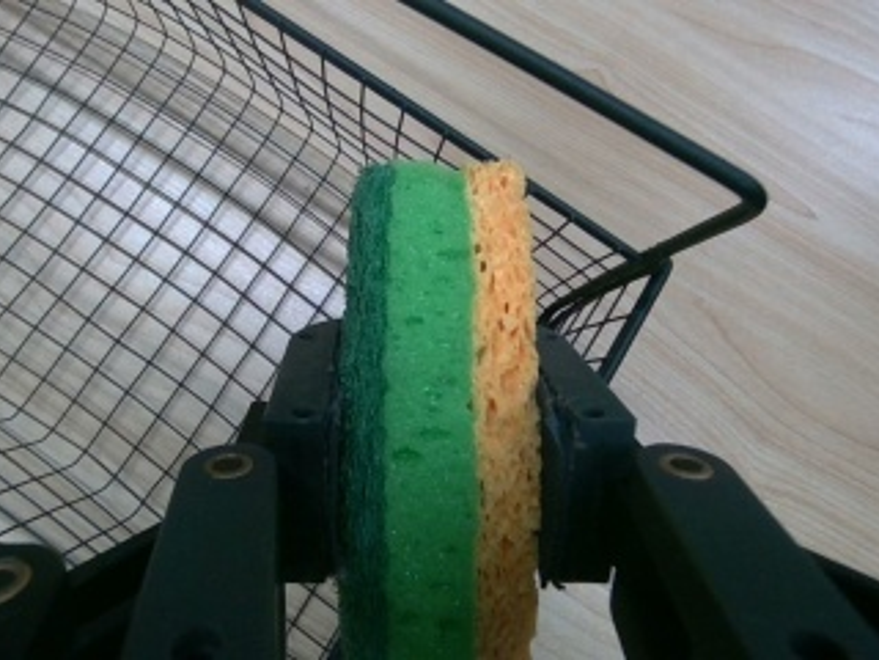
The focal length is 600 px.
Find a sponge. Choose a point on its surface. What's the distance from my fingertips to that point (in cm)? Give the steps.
Where the fingertips would meet: pixel (419, 364), depth ≈ 11.2 cm
Sponge: pixel (440, 460), depth ≈ 7.5 cm
Ahead = object depth − fingertip depth = 7.5 − 11.2 = -3.7 cm
Right of the fingertips ≈ 0.0 cm
Down from the fingertips ≈ 1.0 cm
Distance = √(ahead² + right² + down²) = √((-3.7)² + 0.0² + 1.0²) = 3.8 cm
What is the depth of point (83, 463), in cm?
20.1
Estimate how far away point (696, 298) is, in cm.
22.3
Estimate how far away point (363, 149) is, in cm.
22.3
